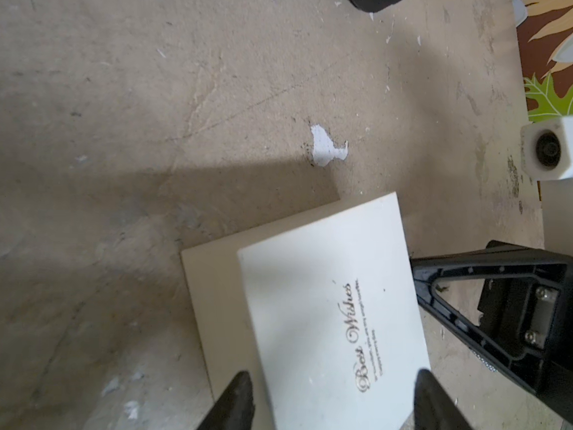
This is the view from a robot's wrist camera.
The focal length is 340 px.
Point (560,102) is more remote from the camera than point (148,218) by 0.427m.
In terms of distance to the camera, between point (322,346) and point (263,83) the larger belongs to point (263,83).
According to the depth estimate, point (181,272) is 0.126m from the camera.
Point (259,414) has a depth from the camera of 0.105m.
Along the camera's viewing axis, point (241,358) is 0.108m out.
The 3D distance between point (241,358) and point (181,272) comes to 0.036m.
